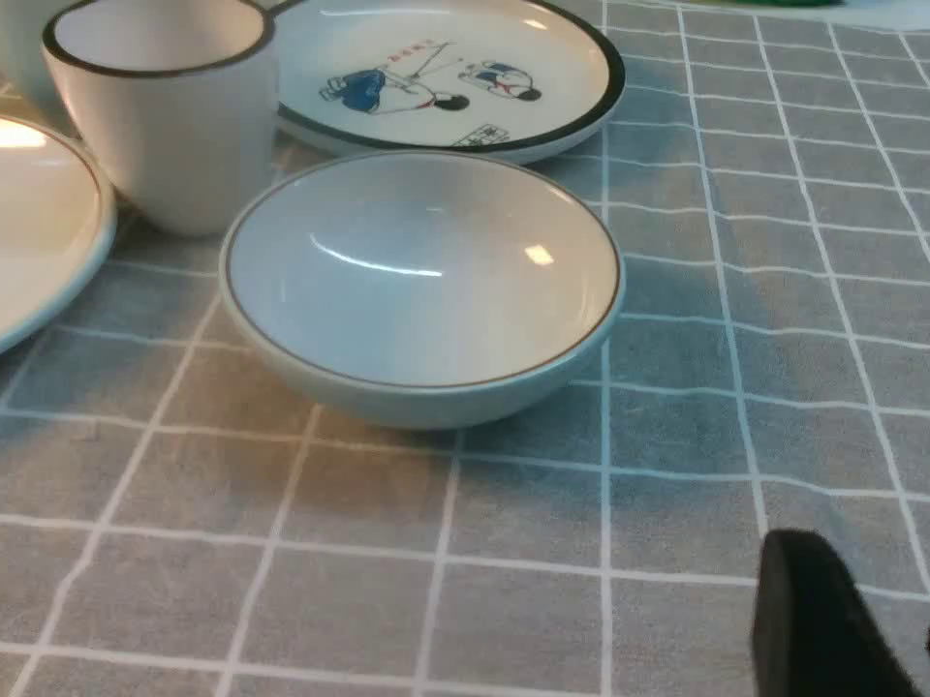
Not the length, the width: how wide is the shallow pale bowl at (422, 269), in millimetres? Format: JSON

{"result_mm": 120}

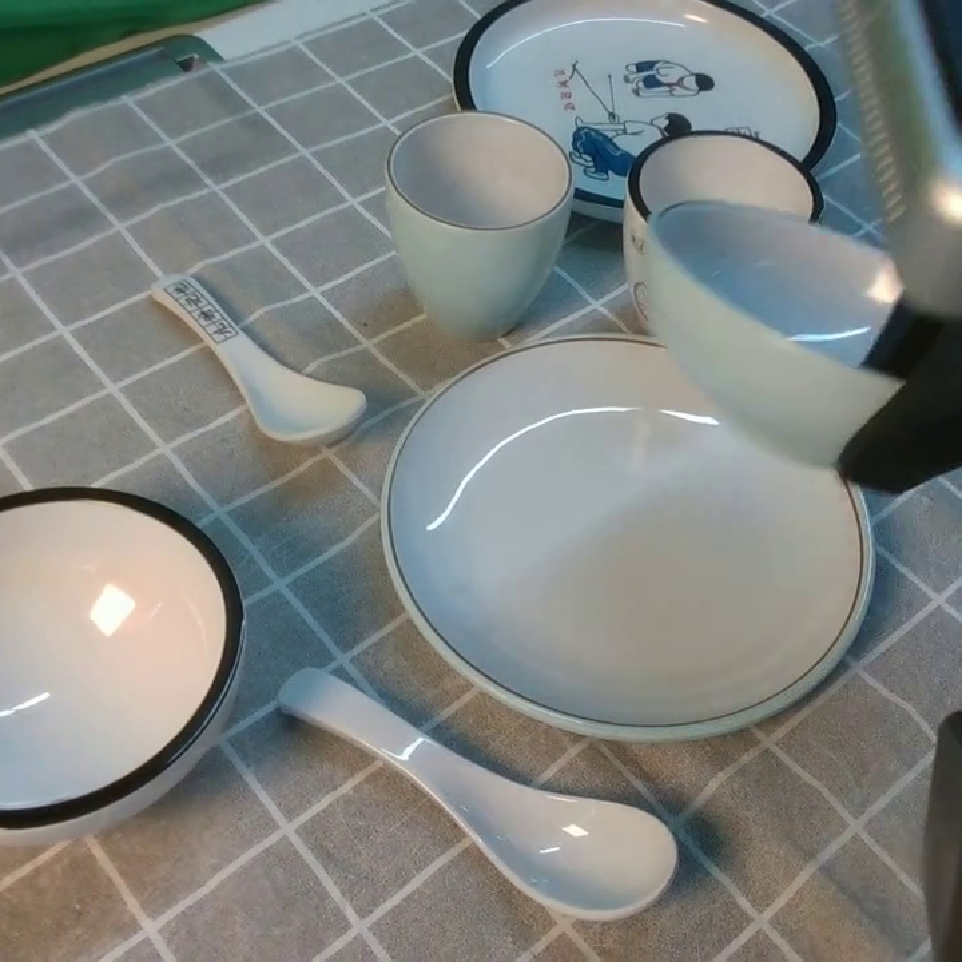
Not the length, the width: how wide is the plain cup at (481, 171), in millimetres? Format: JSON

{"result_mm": 67}

